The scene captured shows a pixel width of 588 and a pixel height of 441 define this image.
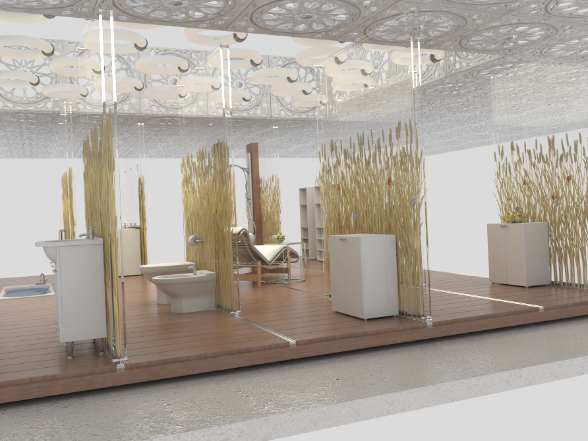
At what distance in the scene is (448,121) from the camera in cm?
1262

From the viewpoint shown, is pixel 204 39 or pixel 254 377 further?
pixel 204 39

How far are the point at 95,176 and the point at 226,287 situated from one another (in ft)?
5.91

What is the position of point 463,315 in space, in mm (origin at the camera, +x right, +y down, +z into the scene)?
(1477, 829, 5142)

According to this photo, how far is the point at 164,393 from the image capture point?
3.76m

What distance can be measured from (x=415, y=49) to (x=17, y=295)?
6481 mm

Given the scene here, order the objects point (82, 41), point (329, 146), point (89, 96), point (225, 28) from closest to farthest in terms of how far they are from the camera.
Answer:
point (89, 96)
point (82, 41)
point (225, 28)
point (329, 146)

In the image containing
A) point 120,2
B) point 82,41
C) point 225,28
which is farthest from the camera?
point 225,28

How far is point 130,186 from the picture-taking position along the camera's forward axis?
35.5 ft

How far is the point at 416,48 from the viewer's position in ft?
16.2

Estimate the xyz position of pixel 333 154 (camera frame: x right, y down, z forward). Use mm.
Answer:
(416, -701, 6209)

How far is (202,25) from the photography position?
221 inches

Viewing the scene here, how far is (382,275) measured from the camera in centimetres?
514

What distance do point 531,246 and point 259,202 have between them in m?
6.08

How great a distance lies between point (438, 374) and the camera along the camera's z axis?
3938 millimetres

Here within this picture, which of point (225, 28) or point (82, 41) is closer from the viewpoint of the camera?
point (82, 41)

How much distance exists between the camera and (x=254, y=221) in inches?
461

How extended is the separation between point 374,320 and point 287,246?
360 cm

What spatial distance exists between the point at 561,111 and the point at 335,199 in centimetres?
275

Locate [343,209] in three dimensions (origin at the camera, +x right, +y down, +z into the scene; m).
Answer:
(0.51, -0.12, 6.06)

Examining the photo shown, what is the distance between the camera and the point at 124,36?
652 centimetres

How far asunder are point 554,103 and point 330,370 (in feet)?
14.3

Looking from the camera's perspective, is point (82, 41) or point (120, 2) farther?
point (120, 2)
